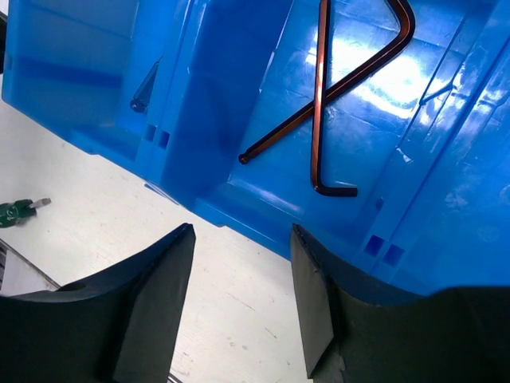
Quick check: is the gripper on the right side of the hex key at [337, 91]? (yes/no) no
Should a helper move the blue bin at [406, 133] left or right, as seen here, to put it in line with the gripper? left
